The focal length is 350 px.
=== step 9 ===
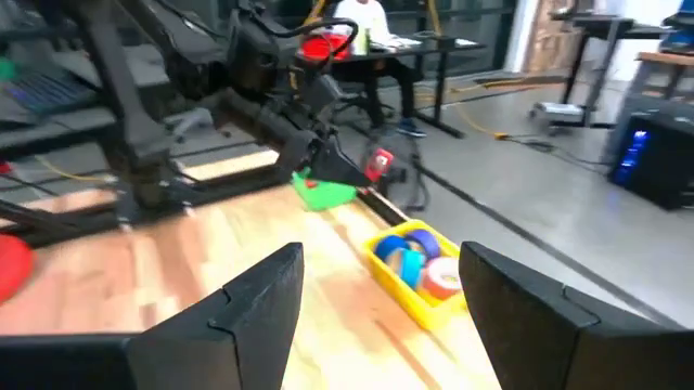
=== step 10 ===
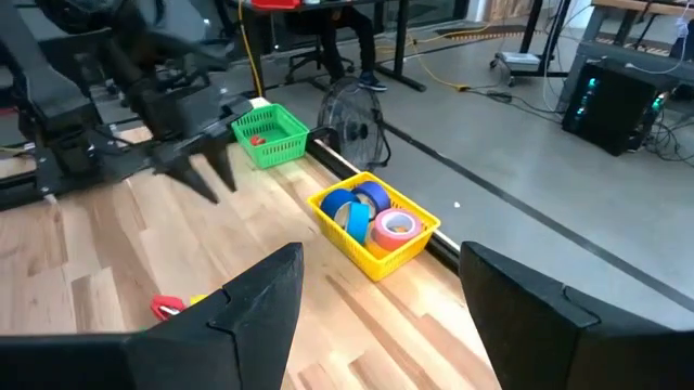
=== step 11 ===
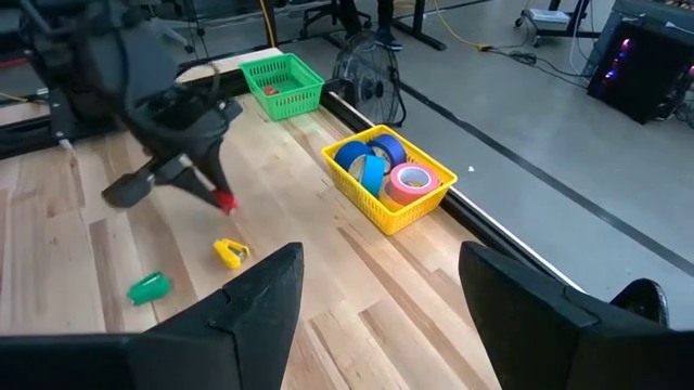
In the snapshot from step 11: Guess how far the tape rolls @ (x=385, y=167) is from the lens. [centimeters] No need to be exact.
47 centimeters
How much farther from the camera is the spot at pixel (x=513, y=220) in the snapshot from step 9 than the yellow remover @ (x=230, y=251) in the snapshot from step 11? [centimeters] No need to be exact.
174 centimeters
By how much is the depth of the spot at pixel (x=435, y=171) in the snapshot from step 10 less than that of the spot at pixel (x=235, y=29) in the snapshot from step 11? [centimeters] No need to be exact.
111 centimeters
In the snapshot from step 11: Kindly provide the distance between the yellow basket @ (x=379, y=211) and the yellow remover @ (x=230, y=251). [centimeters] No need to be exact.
18 centimeters
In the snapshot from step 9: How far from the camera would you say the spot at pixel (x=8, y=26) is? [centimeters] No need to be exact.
252 centimeters
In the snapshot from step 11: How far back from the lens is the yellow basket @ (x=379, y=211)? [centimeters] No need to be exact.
42 centimeters
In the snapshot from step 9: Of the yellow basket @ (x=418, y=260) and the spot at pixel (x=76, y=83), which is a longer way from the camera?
the spot at pixel (x=76, y=83)
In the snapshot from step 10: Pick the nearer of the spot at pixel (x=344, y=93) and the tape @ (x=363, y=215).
the tape @ (x=363, y=215)
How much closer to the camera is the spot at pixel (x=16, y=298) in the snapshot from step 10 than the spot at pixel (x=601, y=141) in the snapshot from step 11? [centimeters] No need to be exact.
170 centimeters
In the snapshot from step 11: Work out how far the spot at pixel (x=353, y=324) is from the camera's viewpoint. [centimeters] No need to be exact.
36 centimeters
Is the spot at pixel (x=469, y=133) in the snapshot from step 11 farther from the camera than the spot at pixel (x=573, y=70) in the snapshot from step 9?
no
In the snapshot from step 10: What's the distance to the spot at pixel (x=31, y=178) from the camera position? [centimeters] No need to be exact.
57 centimeters
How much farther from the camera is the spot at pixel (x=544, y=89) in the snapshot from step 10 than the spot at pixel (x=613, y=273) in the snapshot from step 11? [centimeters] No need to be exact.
178 centimeters
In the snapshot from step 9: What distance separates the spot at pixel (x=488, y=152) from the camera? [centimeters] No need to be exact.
297 centimeters
